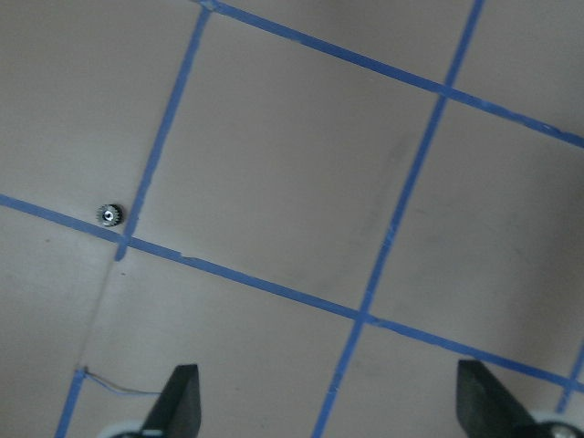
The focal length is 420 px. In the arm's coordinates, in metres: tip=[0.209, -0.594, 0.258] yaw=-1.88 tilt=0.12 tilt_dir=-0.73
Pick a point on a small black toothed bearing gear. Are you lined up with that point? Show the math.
Small black toothed bearing gear: pixel (110, 214)
Spot straight below the gripper: (294, 276)
Offset right in the picture ≈ -0.176 m
Offset up in the picture ≈ 0.065 m
Picture right, in the arm's axes = (cos(yaw), sin(yaw)) = (cos(-1.88), sin(-1.88)) = (-0.304, -0.953)
Picture up, in the arm's axes = (-sin(yaw), cos(yaw)) = (0.953, -0.304)
Move = offset right × picture right + offset up × picture up = -0.176 × (-0.304, -0.953) + 0.065 × (0.953, -0.304) = (0.115, 0.148) m
New position = tip + move = (0.209, -0.594) + (0.115, 0.148) = (0.324, -0.446) m
Distance to move = √(0.115² + 0.148²) = 0.187 m
Lined up (within 0.02 m)? 0.187 ≥ 0.02, so no
